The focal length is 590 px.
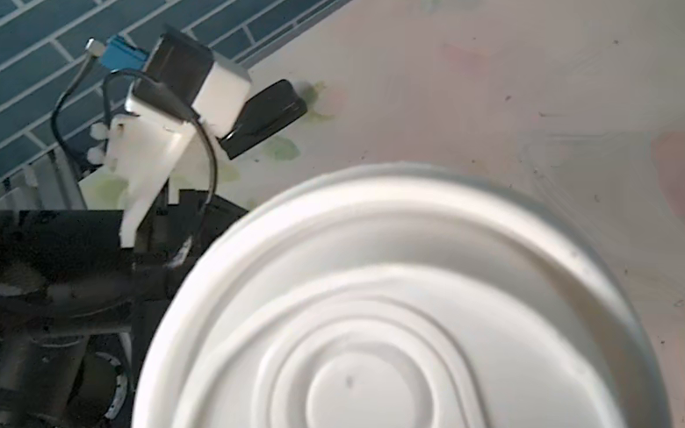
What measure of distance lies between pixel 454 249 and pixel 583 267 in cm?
2.1

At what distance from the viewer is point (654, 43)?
609 millimetres

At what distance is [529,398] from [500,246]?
20mm

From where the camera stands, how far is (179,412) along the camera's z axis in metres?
0.09

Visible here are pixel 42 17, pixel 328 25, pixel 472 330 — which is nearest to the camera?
pixel 472 330

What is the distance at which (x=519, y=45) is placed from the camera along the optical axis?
25.62 inches

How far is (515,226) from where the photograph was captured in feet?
0.30

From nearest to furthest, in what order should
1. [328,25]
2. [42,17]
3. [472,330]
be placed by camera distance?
[472,330]
[42,17]
[328,25]

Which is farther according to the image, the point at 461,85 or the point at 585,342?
the point at 461,85

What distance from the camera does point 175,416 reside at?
9.7 cm

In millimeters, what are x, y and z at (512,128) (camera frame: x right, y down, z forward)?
(183, -86, 610)

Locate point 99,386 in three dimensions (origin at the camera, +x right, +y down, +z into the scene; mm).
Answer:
(-204, 134, 542)

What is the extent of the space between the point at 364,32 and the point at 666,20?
347 millimetres

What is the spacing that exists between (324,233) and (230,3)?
69.9 centimetres

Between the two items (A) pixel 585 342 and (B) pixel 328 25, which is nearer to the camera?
(A) pixel 585 342

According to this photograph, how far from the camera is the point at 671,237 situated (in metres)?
0.52

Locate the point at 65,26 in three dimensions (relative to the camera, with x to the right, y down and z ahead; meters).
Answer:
(-0.296, -0.191, 0.645)

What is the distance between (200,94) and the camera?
27.0 centimetres

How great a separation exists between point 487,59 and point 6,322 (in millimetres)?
532

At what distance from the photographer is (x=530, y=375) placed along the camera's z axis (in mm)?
85

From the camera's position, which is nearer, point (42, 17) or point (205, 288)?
point (205, 288)

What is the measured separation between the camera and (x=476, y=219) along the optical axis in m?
0.09
